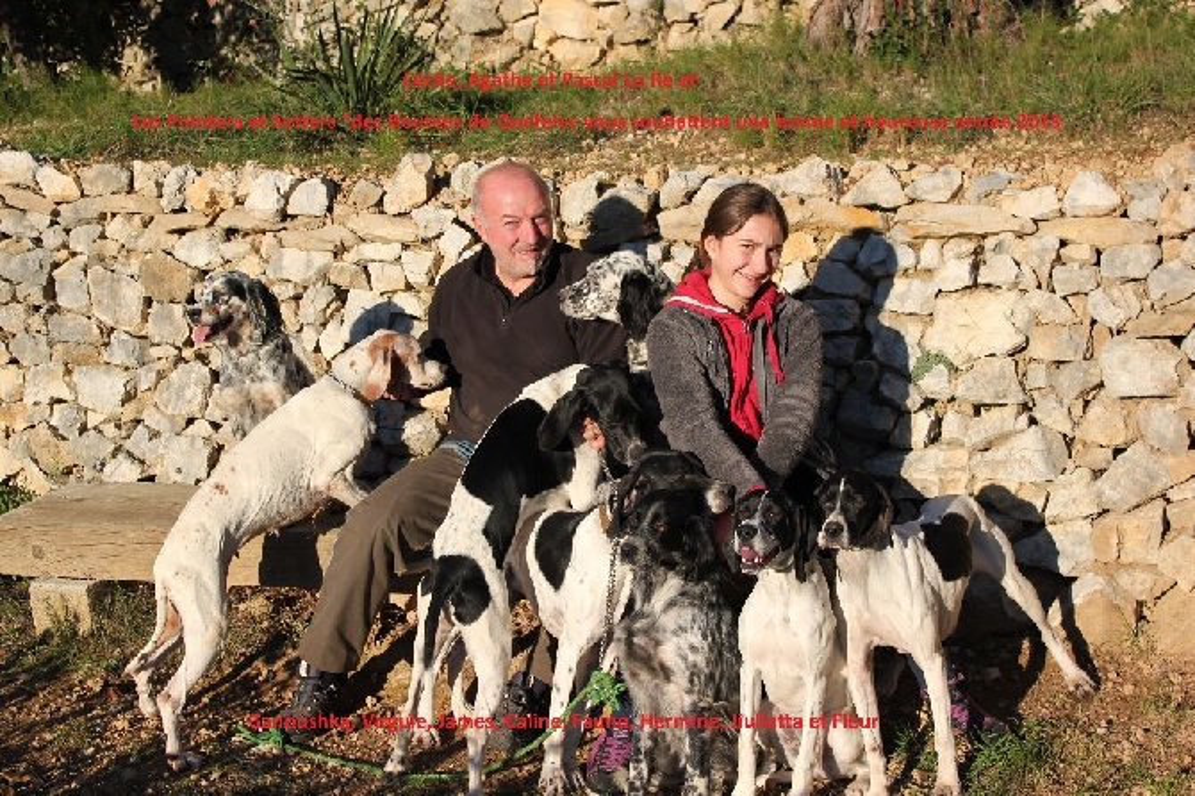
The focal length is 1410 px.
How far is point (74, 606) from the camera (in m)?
5.883
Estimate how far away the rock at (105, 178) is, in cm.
679.3
